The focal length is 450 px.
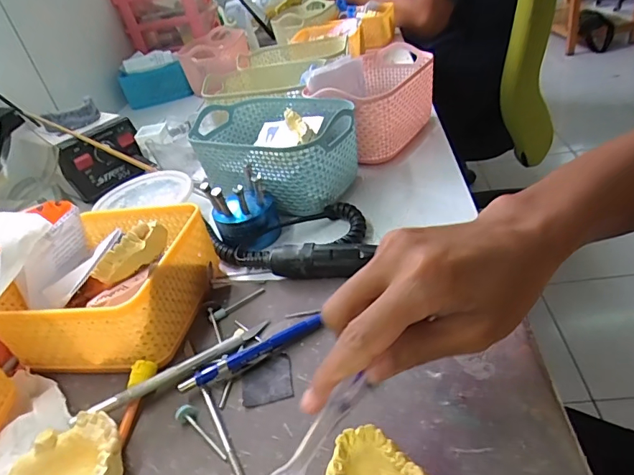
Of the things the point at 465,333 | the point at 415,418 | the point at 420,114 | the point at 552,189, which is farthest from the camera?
the point at 420,114

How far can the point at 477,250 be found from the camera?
224mm

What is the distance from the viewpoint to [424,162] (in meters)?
0.516

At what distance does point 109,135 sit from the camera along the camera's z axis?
579 millimetres

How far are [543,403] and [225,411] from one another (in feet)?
0.623

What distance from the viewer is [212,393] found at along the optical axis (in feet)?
0.994

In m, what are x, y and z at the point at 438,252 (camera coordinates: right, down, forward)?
(0.058, 0.007, 0.215)

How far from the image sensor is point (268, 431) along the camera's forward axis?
27.4 cm

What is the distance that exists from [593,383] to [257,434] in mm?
1134

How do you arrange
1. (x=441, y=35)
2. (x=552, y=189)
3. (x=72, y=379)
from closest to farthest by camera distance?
(x=552, y=189), (x=72, y=379), (x=441, y=35)

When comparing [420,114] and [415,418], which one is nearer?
[415,418]

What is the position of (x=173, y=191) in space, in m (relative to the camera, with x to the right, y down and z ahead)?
(-0.152, -0.049, 0.486)

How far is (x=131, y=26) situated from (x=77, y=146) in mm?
605

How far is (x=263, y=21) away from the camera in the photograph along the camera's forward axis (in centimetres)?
126.6

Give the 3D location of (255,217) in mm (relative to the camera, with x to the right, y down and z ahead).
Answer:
(-55, -18, 416)

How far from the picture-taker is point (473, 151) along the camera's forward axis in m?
1.306

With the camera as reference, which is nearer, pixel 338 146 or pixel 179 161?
pixel 338 146

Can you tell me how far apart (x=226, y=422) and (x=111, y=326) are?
101mm

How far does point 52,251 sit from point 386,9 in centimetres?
88.4

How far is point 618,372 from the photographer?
3.662 feet

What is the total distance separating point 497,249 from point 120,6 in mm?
1067

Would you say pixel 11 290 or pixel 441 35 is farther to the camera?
pixel 441 35

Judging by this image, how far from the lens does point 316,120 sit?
496 mm
